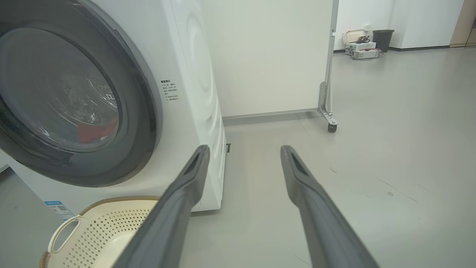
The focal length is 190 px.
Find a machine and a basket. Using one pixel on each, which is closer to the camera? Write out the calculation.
Machine: pixel (144, 70), depth: about 34.4 cm
Basket: pixel (351, 36), depth: about 213.6 cm
Compare the depths: 34.4 < 213.6
Answer: machine
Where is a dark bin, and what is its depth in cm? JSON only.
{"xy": [382, 34], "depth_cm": 196.6}
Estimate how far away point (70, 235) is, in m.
0.44
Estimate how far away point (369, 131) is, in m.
0.83
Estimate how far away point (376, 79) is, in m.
1.37
